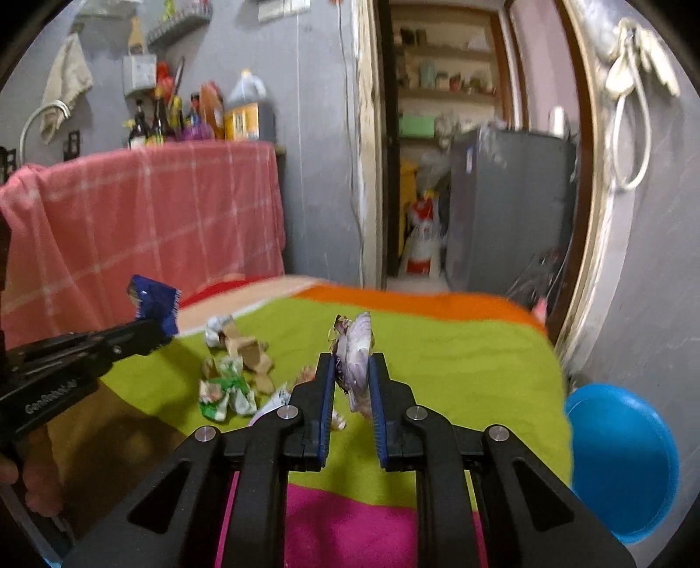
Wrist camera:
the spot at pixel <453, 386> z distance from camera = 19 cm.
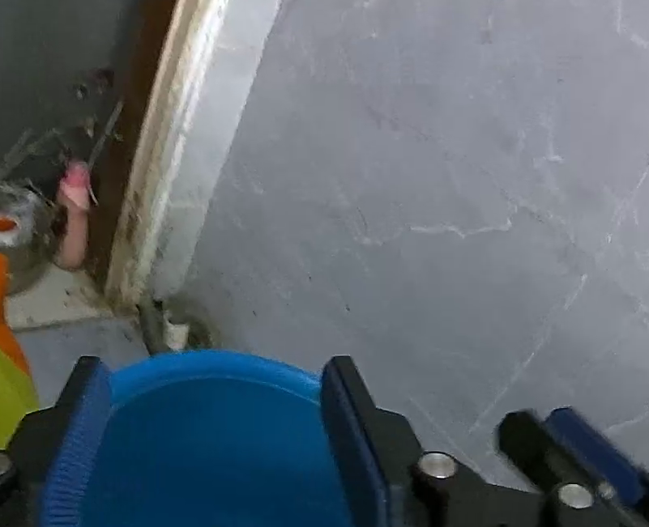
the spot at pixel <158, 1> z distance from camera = 71 cm.
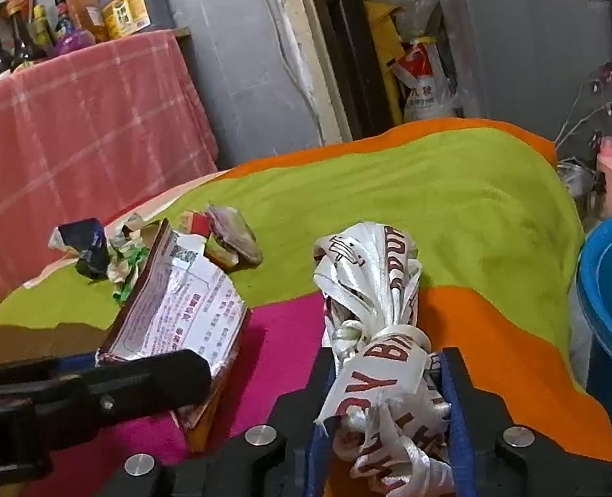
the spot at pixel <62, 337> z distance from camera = 25 cm.
